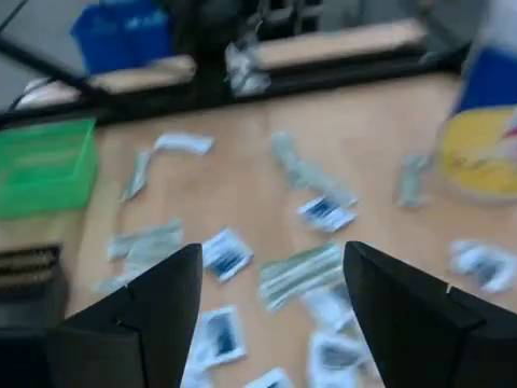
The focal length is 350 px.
* **claw tip to the bottle distance (inches):** 12.4
